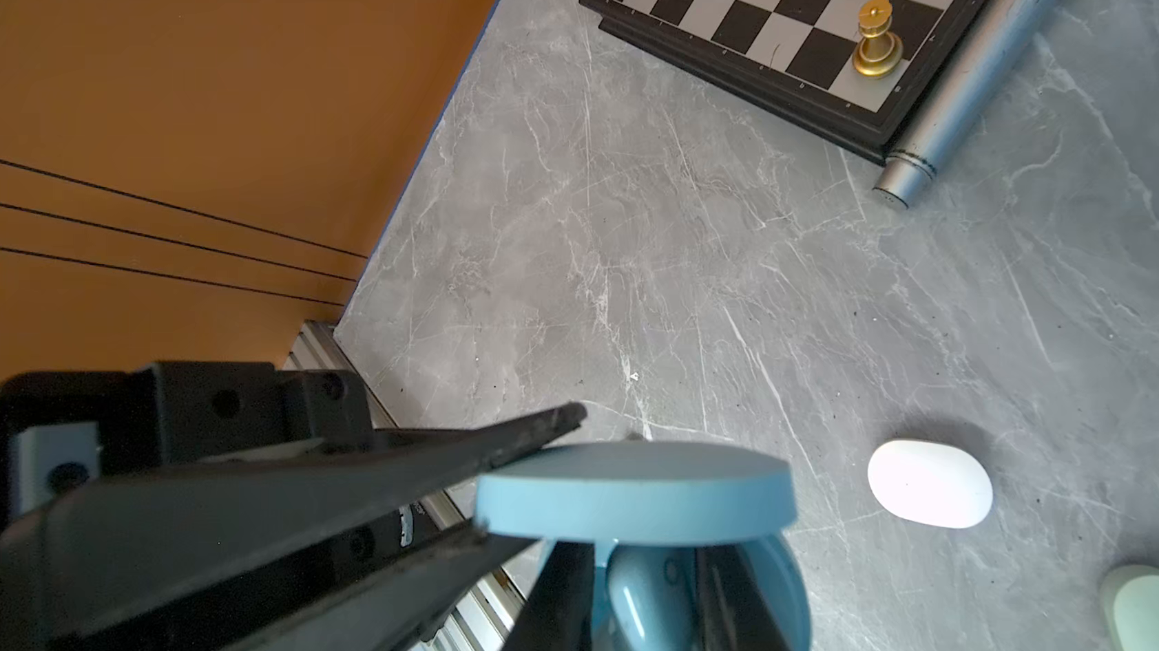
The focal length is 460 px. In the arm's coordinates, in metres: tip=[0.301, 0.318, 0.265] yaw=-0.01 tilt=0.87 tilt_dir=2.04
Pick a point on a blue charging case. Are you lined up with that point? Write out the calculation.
Blue charging case: pixel (641, 492)
Where the gripper would land if lowered straight down: (637, 534)
Error right in the picture ≈ 0.015 m
Error up in the picture ≈ 0.012 m
Picture right, in the arm's axes = (cos(yaw), sin(yaw)) = (cos(-0.01), sin(-0.01)) = (1.000, -0.010)
Picture up, in the arm's axes = (-sin(yaw), cos(yaw)) = (0.010, 1.000)
Move = error right × picture right + error up × picture up = 0.015 × (1.000, -0.010) + 0.012 × (0.010, 1.000) = (0.015, 0.012) m
Target = tip + move = (0.301, 0.318) + (0.015, 0.012) = (0.316, 0.330) m
Length of the move = √(0.015² + 0.012²) = 0.019 m
Lined up (within 0.02 m)? 0.019 < 0.02, so yes
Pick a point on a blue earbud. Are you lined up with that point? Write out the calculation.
Blue earbud: pixel (651, 607)
Where the gripper would land if lowered straight down: (637, 534)
Error right in the picture ≈ 0.010 m
Error up in the picture ≈ -0.007 m
Picture right, in the arm's axes = (cos(yaw), sin(yaw)) = (cos(-0.01), sin(-0.01)) = (1.000, -0.010)
Picture up, in the arm's axes = (-sin(yaw), cos(yaw)) = (0.010, 1.000)
Move = error right × picture right + error up × picture up = 0.010 × (1.000, -0.010) + (-0.007) × (0.010, 1.000) = (0.010, -0.007) m
Target = tip + move = (0.301, 0.318) + (0.010, -0.007) = (0.311, 0.311) m
Length of the move = √(0.010² + (-0.007)²) = 0.012 m
Lined up (within 0.02 m)? 0.012 < 0.02, so yes
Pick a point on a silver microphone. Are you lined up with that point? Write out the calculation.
Silver microphone: pixel (999, 34)
Where the gripper would land if lowered straight down: (637, 534)
Error right in the picture ≈ 0.133 m
Error up in the picture ≈ 0.224 m
Picture right, in the arm's axes = (cos(yaw), sin(yaw)) = (cos(-0.01), sin(-0.01)) = (1.000, -0.010)
Picture up, in the arm's axes = (-sin(yaw), cos(yaw)) = (0.010, 1.000)
Move = error right × picture right + error up × picture up = 0.133 × (1.000, -0.010) + 0.224 × (0.010, 1.000) = (0.135, 0.223) m
Target = tip + move = (0.301, 0.318) + (0.135, 0.223) = (0.436, 0.541) m
Length of the move = √(0.135² + 0.223²) = 0.261 m
Lined up (within 0.02 m)? 0.261 ≥ 0.02, so no
